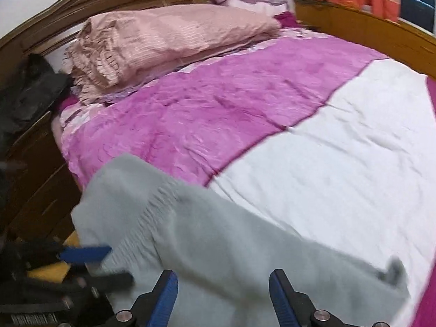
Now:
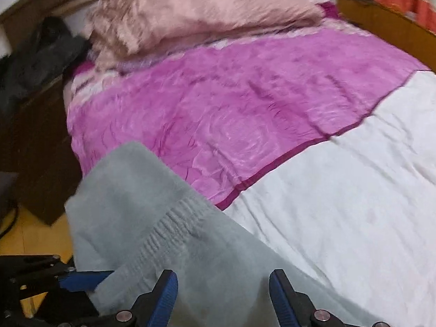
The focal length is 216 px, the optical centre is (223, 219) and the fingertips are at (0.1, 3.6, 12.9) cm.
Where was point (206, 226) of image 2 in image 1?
[188, 192]
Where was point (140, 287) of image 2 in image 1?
[139, 252]
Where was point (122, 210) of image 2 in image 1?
[120, 203]
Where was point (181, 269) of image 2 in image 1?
[172, 227]
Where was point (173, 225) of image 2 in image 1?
[162, 196]
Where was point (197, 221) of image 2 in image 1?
[181, 190]
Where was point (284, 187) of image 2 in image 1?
[248, 169]
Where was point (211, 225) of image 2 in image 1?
[193, 192]
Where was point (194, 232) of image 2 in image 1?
[179, 198]
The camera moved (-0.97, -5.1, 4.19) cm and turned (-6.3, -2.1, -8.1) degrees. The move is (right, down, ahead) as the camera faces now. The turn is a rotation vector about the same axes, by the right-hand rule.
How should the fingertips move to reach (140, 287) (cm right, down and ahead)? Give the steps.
Match in image 1: (139, 252)
Lens distortion: large, but it has little effect on this depth
Without the rotation = (139, 252) rotated by (6.3, 2.1, 8.1) degrees = (147, 216)
Parallax in y = 216 - 287 = -71 px
Pixels from centre = 216 - 219 = -3 px
Depth = (focal length × move down - pixels from centre × move ahead) / parallax = (216 × (-5.1) - (-3) × 4.19) / (-71) = (-1101.6 - (-12.57)) / (-71) = -1089.03 / (-71) = 15.3 cm
Right of the camera ≈ -6.5 cm
Down from the camera ≈ 5.3 cm
Offset = (right, down, depth) - fingertips = (-6.5, 5.3, 15.3) - (0.1, 3.6, 12.9) = (-6.6, 1.7, 2.4) cm
Between the fingers? no
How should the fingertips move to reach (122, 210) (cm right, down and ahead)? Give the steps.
Match in image 1: (120, 203)
Lens distortion: large, but it has little effect on this depth
Without the rotation = (120, 203) rotated by (6.3, 2.1, 8.1) degrees = (133, 165)
Parallax in y = 165 - 210 = -45 px
Pixels from centre = 165 - 219 = -54 px
Depth = (focal length × move down - pixels from centre × move ahead) / parallax = (216 × (-5.1) - (-54) × 4.19) / (-45) = (-1101.6 - (-226.26)) / (-45) = -875.34 / (-45) = 19.5 cm
Right of the camera ≈ -9.8 cm
Down from the camera ≈ -0.9 cm
Offset = (right, down, depth) - fingertips = (-9.8, -0.9, 19.5) - (0.1, 3.6, 12.9) = (-9.9, -4.5, 6.6) cm
Between the fingers? no
